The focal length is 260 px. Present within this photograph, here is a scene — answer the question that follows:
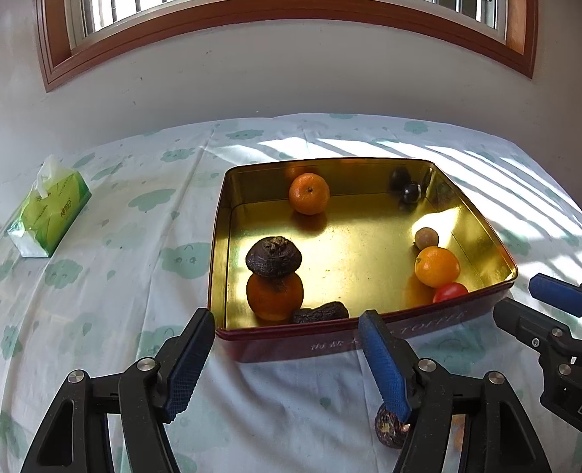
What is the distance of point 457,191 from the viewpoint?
0.226 metres

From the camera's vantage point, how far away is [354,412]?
5.30 inches

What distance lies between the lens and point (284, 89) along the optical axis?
56.2 centimetres

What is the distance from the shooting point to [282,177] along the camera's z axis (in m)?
0.267

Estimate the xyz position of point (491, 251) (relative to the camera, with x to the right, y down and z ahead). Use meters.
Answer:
(0.182, 0.012, 0.183)

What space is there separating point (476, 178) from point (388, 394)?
0.409 meters

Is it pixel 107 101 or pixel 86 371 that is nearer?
pixel 86 371

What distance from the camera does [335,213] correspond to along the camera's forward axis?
0.271 meters

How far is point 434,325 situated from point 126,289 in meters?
0.264

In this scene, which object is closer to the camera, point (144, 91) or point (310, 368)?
point (310, 368)

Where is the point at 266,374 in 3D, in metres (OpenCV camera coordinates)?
(-0.016, 0.093, 0.156)

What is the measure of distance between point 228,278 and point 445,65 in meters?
0.741

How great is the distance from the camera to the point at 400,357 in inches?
2.90

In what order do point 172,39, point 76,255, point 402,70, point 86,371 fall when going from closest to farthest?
point 86,371
point 76,255
point 172,39
point 402,70

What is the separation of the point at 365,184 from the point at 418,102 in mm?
496

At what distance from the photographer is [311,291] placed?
204mm

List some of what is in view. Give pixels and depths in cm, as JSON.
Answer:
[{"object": "gold-lined red rectangular tin", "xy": [343, 338], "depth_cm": 14.8}]

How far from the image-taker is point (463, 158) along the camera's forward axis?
1.268 ft
